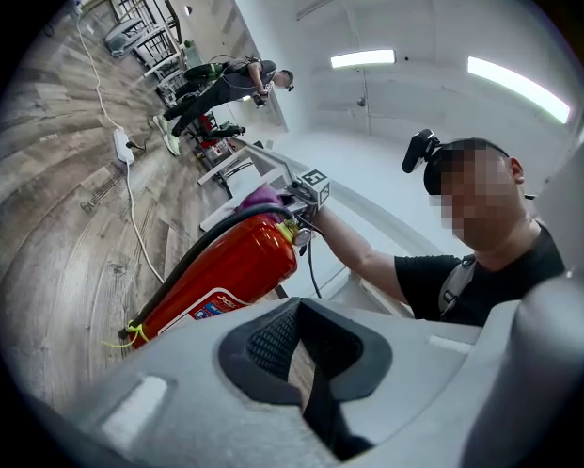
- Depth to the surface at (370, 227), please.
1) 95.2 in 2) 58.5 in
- 2) 58.5 in
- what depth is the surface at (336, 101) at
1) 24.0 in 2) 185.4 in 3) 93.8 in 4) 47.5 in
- 3) 93.8 in
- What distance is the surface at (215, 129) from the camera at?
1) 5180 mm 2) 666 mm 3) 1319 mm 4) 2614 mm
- 4) 2614 mm
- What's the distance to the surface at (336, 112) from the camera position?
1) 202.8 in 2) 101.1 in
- 2) 101.1 in
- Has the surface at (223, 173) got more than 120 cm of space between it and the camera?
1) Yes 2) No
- 1) Yes
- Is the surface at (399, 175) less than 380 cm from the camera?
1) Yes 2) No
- 1) Yes
